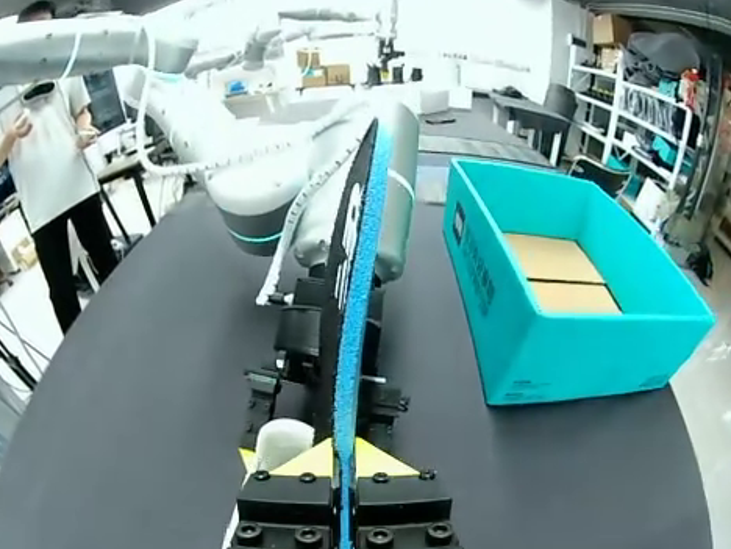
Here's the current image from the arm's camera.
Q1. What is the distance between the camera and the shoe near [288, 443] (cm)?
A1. 18.3 centimeters

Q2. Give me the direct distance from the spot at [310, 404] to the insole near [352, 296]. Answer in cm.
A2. 26.2 centimeters

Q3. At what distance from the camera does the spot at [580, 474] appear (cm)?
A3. 23.8 centimeters

